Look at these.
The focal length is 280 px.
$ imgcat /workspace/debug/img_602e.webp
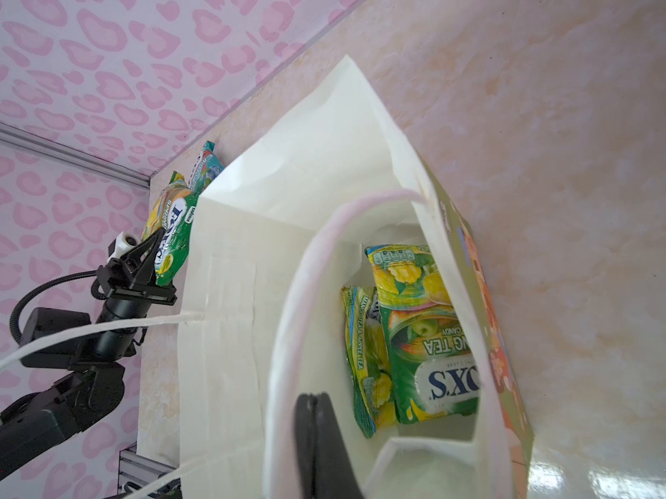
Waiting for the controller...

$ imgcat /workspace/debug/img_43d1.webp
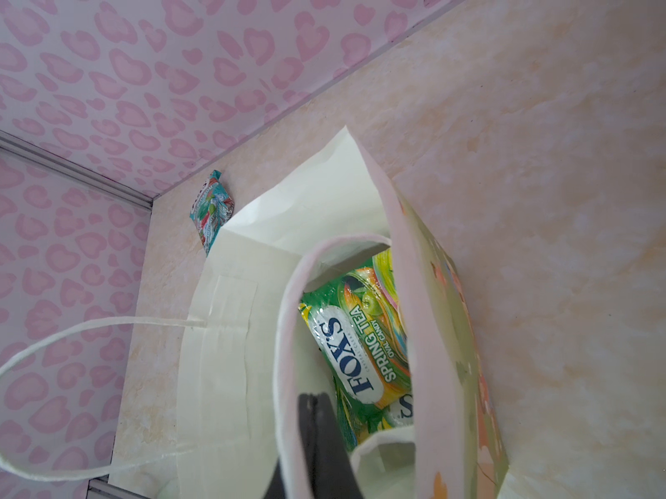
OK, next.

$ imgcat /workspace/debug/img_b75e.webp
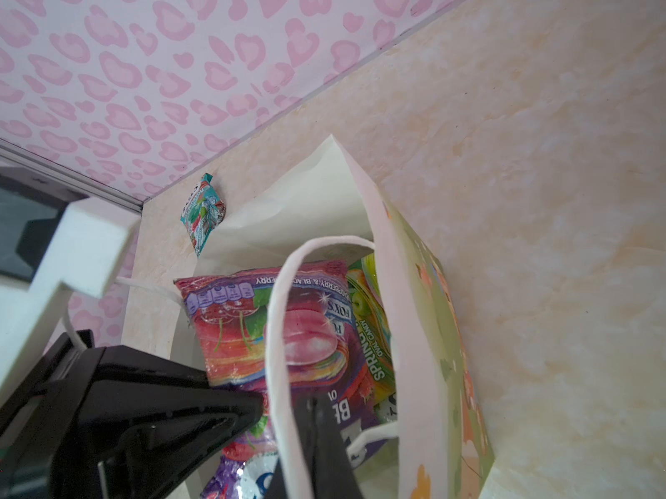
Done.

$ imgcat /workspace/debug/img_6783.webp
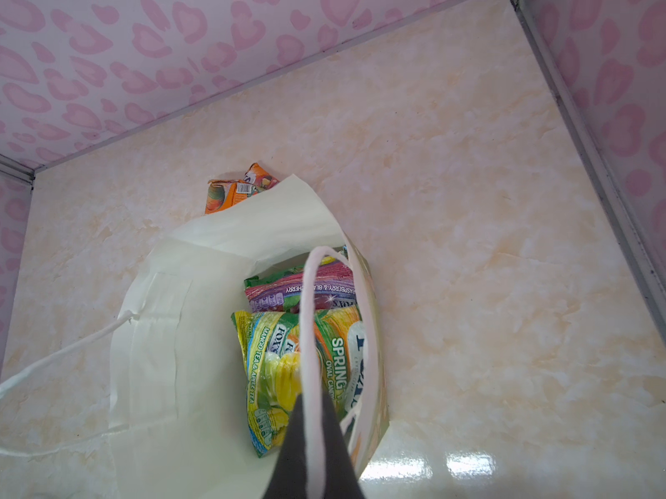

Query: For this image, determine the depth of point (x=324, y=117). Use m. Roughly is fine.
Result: approx. 0.51 m
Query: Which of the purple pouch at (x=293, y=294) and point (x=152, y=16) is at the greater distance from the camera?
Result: point (x=152, y=16)
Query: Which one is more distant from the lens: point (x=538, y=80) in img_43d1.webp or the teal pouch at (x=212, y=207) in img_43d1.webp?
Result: the teal pouch at (x=212, y=207) in img_43d1.webp
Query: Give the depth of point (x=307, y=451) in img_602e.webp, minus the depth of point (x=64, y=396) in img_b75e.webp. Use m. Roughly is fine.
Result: -0.04 m
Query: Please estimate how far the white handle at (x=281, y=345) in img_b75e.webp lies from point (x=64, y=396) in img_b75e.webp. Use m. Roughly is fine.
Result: approx. 0.10 m
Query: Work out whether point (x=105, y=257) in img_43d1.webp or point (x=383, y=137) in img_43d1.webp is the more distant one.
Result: point (x=105, y=257) in img_43d1.webp
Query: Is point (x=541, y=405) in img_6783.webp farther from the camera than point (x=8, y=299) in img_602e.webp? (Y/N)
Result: N
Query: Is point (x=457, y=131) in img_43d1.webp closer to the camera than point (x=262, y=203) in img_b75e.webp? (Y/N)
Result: N
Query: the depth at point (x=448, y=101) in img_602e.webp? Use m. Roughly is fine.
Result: approx. 0.37 m
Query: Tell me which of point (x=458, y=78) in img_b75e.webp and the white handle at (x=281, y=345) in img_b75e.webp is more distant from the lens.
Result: point (x=458, y=78) in img_b75e.webp
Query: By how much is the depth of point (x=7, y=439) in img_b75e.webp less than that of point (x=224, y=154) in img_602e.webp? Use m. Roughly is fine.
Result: 0.54 m
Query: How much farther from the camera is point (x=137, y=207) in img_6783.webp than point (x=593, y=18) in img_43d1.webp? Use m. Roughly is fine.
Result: 0.20 m
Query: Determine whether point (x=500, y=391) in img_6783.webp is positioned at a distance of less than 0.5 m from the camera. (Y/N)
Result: Y
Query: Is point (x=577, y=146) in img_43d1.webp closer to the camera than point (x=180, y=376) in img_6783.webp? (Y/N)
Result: N
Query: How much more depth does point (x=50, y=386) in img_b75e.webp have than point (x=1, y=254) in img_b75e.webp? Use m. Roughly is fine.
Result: approx. 0.03 m
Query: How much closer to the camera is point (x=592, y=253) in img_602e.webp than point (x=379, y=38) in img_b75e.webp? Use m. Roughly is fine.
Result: 0.26 m
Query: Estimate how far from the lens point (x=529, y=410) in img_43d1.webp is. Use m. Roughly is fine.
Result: approx. 0.29 m
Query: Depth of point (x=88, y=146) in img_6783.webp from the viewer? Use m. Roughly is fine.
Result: approx. 0.66 m
